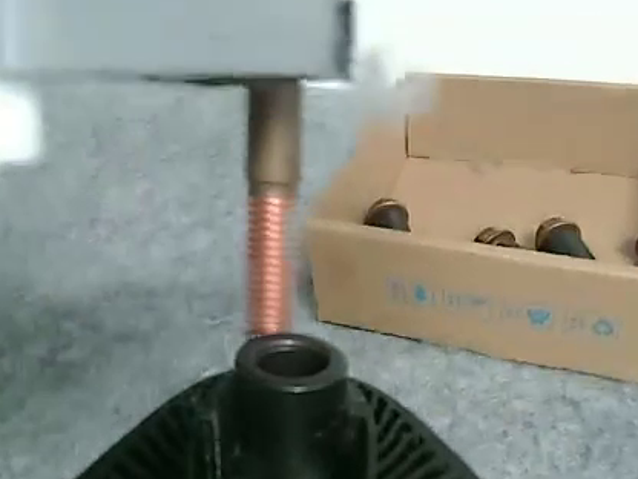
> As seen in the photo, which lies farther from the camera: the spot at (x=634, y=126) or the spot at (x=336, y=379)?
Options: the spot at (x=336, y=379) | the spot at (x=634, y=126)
the spot at (x=634, y=126)
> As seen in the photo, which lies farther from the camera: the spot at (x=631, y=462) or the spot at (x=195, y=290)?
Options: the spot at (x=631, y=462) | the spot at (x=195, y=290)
the spot at (x=195, y=290)
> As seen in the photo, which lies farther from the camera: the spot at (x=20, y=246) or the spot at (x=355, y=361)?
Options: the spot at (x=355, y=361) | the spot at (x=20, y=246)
the spot at (x=20, y=246)
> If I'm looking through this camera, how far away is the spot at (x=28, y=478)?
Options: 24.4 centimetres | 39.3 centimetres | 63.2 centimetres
24.4 centimetres
